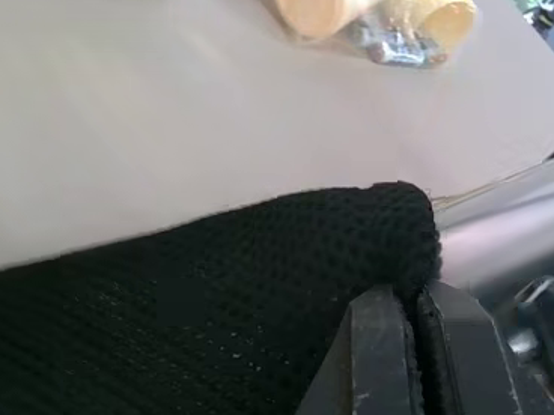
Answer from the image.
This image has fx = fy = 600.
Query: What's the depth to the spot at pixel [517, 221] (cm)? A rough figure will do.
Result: Approximately 13 cm.
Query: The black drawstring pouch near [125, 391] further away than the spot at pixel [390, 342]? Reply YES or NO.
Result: YES
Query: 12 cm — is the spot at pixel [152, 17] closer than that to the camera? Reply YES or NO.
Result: NO
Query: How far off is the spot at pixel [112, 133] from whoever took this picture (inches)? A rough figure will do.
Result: The camera is 9 in from the spot at pixel [112, 133].
